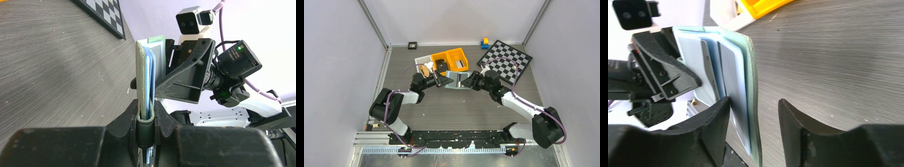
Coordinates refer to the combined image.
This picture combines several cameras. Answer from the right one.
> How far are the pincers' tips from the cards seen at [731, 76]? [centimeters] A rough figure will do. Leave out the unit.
4
